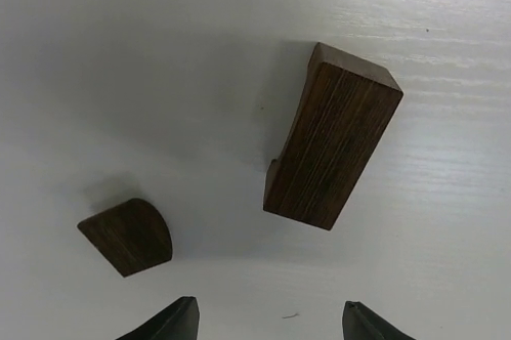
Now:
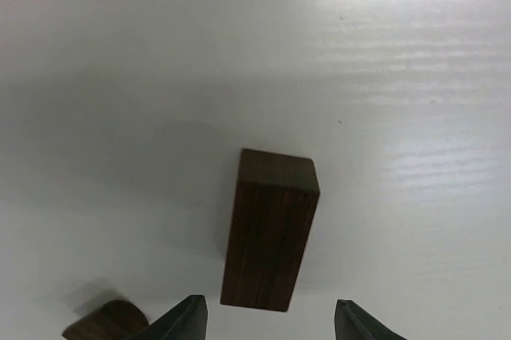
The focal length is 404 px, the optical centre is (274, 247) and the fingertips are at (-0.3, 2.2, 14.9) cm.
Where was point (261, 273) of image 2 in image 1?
[316, 178]
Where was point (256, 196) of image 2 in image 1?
[337, 84]
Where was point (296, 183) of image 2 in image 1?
[379, 80]
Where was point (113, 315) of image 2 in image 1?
[136, 212]
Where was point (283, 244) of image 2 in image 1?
[349, 148]
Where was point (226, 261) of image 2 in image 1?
[283, 157]
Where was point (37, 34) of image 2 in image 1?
out of view
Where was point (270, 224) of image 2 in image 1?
[342, 122]
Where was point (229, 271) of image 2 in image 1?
[284, 170]
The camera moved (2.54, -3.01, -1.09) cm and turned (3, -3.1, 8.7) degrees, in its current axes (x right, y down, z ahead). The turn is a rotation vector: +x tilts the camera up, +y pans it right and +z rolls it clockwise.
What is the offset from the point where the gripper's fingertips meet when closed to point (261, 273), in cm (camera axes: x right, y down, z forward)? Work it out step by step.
Match in image 1: (316, 178)
Lens distortion: small
Without the rotation = (316, 178) rotated by (-3, 3.1, -8.7) degrees = (328, 192)
Parallax in y = 192 − 273 = -81 px
Pixels from centre = 192 − 247 = -55 px
Depth = (focal length × move down − pixels from centre × move ahead) ÷ parallax = (404 × (-3.01) − (-55) × (-1.09)) ÷ (-81) = (-1216.04 − 59.95) ÷ (-81) = -1275.99 ÷ (-81) = 15.8 cm
Right of the camera = (x − centre x) × depth ÷ focal length = (261 − 274) × 15.8 ÷ 404 = -0.5 cm
Down from the camera = (y − centre y) × depth ÷ focal length = (273 − 247) × 15.8 ÷ 404 = 1.0 cm
Offset = (right, down, depth) − fingertips = (-0.5, 1.0, 15.8) − (-0.3, 2.2, 14.9) = (-0.2, -1.2, 0.9) cm
Between the fingers? maybe
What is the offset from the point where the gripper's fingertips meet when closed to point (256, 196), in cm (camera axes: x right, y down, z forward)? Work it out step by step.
Match in image 1: (337, 84)
Lens distortion: small
Without the rotation = (337, 84) rotated by (-3, 3.1, -8.7) degrees = (334, 98)
Parallax in y = 98 − 196 = -98 px
Pixels from centre = 98 − 247 = -149 px
Depth = (focal length × move down − pixels from centre × move ahead) ÷ parallax = (404 × (-3.01) − (-149) × (-1.09)) ÷ (-98) = (-1216.04 − 162.41) ÷ (-98) = -1378.45 ÷ (-98) = 14.1 cm
Right of the camera = (x − centre x) × depth ÷ focal length = (256 − 274) × 14.1 ÷ 404 = -0.6 cm
Down from the camera = (y − centre y) × depth ÷ focal length = (196 − 247) × 14.1 ÷ 404 = -1.8 cm
Offset = (right, down, depth) − fingertips = (-0.6, -1.8, 14.1) − (-0.3, 2.2, 14.9) = (-0.3, -4.0, -0.8) cm
Between the fingers? no
